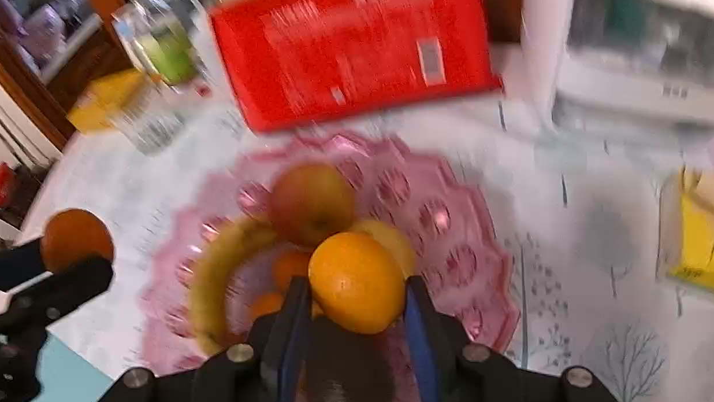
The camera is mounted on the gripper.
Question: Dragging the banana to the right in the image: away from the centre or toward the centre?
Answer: toward the centre

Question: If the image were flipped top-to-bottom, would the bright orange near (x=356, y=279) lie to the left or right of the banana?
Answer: right

